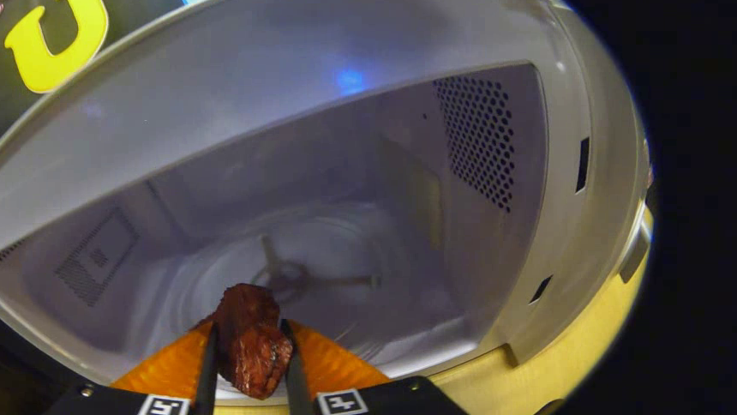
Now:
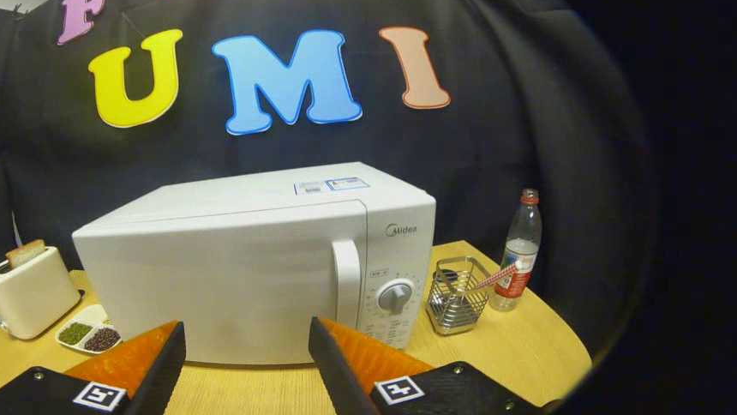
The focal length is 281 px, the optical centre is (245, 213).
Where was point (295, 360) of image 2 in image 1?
out of view
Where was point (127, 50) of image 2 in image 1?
[40, 8]
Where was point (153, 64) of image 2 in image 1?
[73, 8]
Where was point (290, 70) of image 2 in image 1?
out of view
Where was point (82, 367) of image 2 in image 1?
on the gripper
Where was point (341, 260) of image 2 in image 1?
out of view
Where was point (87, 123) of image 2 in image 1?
[16, 101]
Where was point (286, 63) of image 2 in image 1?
out of view
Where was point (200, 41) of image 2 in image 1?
out of view
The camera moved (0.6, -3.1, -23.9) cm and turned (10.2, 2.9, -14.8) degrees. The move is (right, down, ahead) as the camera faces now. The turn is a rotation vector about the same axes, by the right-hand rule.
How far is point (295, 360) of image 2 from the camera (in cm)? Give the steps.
Match in image 1: out of view, so can't triangulate
Depth by eye ≈ 30.7 cm
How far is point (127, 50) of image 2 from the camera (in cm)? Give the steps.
Match in image 1: (40, 8)
Lens distortion: too large to triangulate
Depth by eye ≈ 63.9 cm
